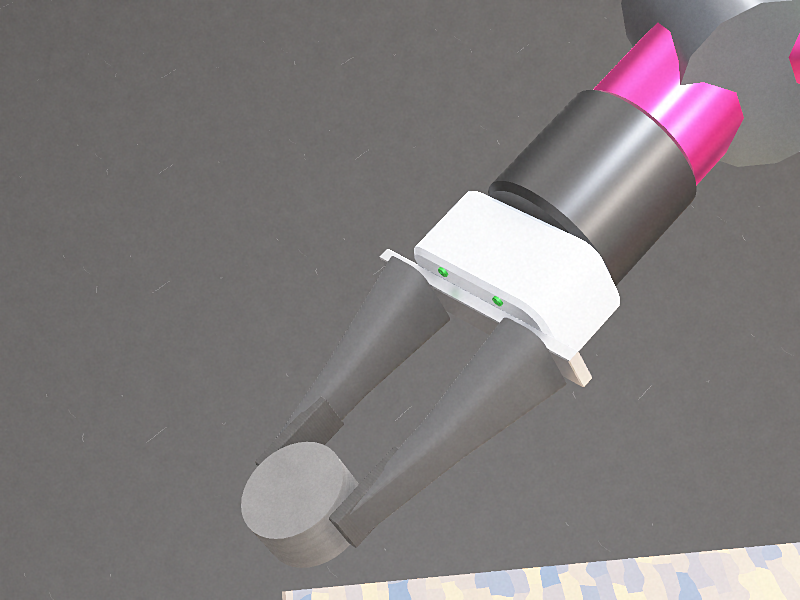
depth from camera for the cylinder seen at (298, 503)
Measure in meters. Roughly is fine. Answer: I'd estimate 0.60 meters.
camera to the point at (653, 34) distance pls
Measure in meters. Roughly is fine. Answer: 0.66 meters or so.
what is distance of the point at (539, 438) to the camera
Measure in meters. Roughly is fine. Answer: The camera is 2.17 meters from the point at (539, 438).
What's the spatial distance between the cylinder seen at (298, 503) and the point at (721, 588)? Measure in meters. Roughly is fine. Answer: Estimated: 0.28 meters.
What depth would a depth sensor at the camera report for the point at (587, 192)? Measure in meters. Roughly is fine. Answer: 0.62 meters or so.
Range to the point at (418, 338)? Measure in meters. Roughly is fine. Answer: The point at (418, 338) sits about 0.66 meters away.
How far is the point at (82, 285) beyond the point at (721, 588) as seen from the camera? Measure in meters. Roughly is fine. Answer: My estimate is 1.71 meters.
I'd like the distance from the camera to the point at (657, 176). Measure in meters. Roughly is fine. Answer: Close to 0.63 meters.
